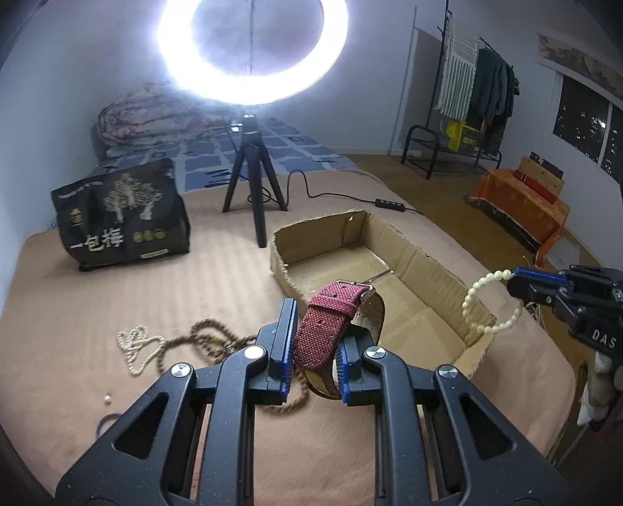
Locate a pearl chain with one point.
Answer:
(136, 346)

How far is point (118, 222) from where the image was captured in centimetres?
26.7

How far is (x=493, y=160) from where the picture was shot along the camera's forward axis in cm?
213.0

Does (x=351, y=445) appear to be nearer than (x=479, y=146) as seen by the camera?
Yes

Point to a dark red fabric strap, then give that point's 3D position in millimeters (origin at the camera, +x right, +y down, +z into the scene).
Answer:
[324,331], at (5, 33, 89)

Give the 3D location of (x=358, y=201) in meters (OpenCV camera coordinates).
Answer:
(0.103, -0.099, 0.523)

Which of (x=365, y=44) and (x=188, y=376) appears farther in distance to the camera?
(x=365, y=44)

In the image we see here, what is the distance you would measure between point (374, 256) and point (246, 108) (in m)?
0.297

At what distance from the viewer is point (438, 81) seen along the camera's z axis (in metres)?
1.326

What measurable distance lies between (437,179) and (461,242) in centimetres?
87.5

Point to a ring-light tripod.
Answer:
(252, 183)

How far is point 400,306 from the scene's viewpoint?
0.293 m

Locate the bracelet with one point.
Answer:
[491,305]

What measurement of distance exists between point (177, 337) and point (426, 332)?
0.296m

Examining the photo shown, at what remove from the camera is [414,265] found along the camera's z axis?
1.013 ft

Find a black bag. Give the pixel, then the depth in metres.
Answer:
(125, 218), 0.270 metres

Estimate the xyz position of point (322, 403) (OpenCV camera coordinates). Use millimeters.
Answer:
(10, 151, 195)

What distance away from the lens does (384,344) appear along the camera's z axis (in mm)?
246

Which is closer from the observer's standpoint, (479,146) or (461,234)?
(461,234)

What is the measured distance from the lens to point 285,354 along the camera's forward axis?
7.8 cm

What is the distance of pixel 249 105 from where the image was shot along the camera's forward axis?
292 mm

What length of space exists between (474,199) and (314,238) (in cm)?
159.4

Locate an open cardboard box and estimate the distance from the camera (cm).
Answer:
(436, 280), 28.2 cm
